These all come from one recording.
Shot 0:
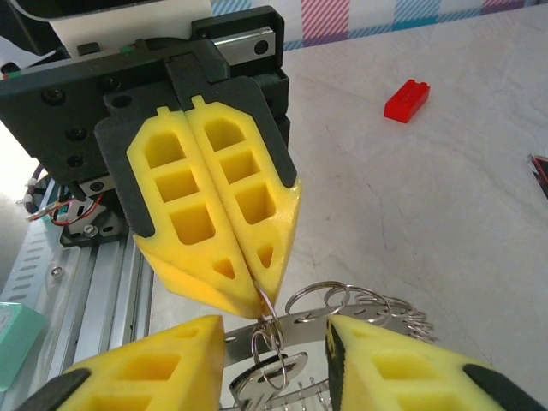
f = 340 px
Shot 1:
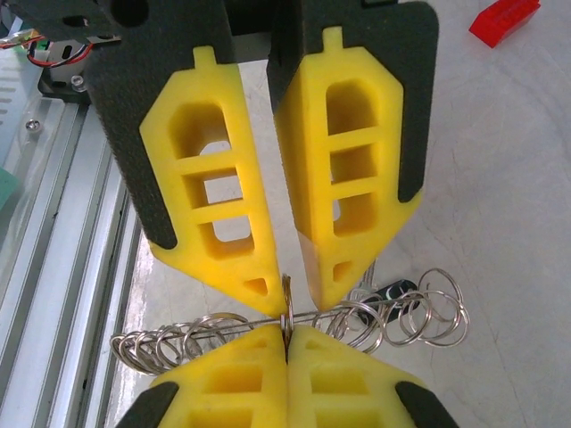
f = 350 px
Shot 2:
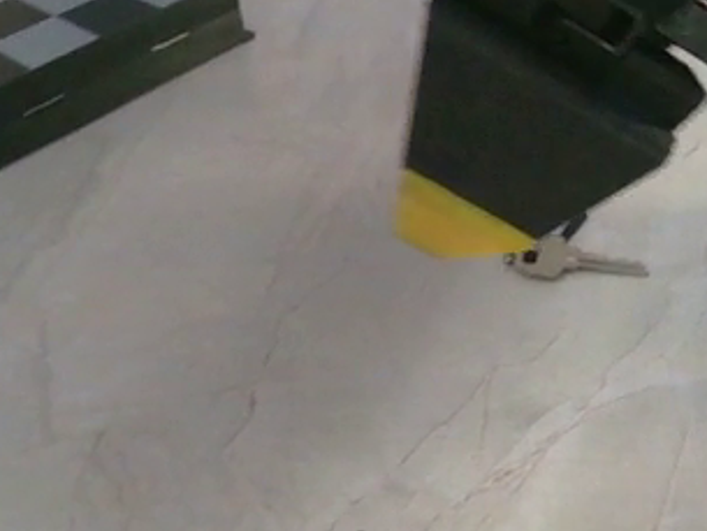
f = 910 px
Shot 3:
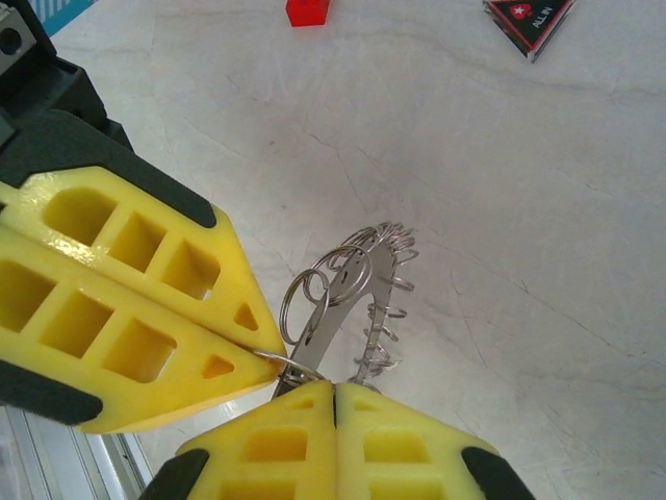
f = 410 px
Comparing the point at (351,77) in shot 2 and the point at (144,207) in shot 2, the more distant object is the point at (351,77) in shot 2.
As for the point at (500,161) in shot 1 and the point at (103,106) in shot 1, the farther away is the point at (500,161) in shot 1.
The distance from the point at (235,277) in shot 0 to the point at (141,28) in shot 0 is 9.5 cm.
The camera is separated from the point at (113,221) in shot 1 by 25.7 cm.
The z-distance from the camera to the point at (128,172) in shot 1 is 6.7 cm.
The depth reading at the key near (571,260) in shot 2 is 37.0 cm.
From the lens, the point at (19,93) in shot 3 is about 10.2 cm away.
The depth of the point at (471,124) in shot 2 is 19.2 cm.
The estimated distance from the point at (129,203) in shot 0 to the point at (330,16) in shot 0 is 64.5 cm.
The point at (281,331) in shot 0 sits 10.1 cm from the camera.
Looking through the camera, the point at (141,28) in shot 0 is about 12.0 cm away.
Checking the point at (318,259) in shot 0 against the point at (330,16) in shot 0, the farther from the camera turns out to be the point at (330,16) in shot 0.
